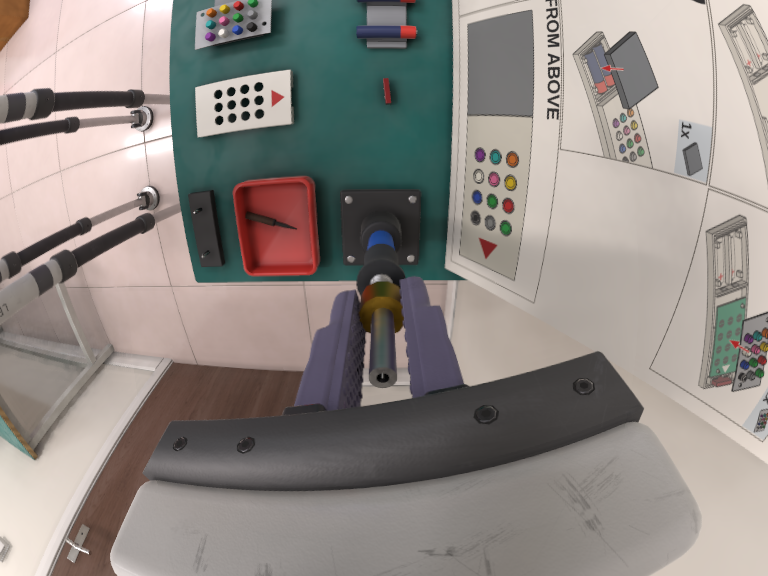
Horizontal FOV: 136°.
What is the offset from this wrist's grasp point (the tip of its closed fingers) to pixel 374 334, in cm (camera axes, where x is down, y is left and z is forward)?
(1.1, 0.3, -3.0)

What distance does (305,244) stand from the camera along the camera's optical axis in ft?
0.879

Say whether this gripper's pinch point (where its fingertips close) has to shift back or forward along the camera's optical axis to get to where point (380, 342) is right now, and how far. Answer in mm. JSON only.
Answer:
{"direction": "back", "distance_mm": 37}

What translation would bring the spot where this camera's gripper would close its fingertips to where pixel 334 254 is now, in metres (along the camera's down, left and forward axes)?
(-0.036, 0.042, 0.124)

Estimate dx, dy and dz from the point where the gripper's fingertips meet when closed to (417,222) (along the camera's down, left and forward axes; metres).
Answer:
(-0.059, -0.028, 0.104)

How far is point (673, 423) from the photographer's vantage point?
19.0cm

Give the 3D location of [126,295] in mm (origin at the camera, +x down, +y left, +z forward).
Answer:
(35, 1206, 1187)

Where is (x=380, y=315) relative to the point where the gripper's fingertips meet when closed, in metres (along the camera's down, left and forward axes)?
(0.005, 0.001, -0.020)

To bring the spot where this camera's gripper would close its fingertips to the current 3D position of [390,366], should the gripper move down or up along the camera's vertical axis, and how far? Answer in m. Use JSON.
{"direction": "down", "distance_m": 0.019}

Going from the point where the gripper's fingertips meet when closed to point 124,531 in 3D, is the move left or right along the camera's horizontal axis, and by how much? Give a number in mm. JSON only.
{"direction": "left", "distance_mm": 54}

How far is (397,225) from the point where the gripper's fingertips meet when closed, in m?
0.100

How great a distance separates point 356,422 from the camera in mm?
62

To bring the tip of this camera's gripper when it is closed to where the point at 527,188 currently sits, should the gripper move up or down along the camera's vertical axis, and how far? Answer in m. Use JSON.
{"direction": "up", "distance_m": 0.069}

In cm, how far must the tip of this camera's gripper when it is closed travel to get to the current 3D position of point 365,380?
119.3

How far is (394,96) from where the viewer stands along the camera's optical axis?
219mm

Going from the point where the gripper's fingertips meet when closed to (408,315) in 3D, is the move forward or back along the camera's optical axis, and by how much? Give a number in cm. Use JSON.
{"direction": "back", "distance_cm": 3.5}

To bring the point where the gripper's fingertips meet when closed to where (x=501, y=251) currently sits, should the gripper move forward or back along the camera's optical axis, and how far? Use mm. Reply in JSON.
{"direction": "forward", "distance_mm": 65}

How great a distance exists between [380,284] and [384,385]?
5.2 centimetres
